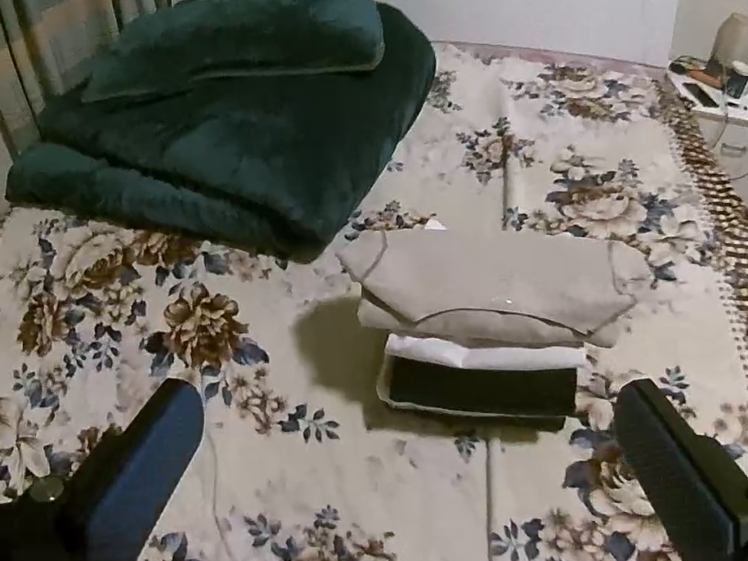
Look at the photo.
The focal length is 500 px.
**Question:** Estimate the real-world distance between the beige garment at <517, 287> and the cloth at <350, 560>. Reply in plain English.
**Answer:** Roughly 377 mm.

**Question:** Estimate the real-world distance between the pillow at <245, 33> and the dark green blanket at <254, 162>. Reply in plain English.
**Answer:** Roughly 350 mm.

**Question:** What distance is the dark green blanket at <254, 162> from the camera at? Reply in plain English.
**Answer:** Roughly 794 mm from the viewpoint.

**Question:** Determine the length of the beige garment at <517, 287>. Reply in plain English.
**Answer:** I'd guess 307 mm.

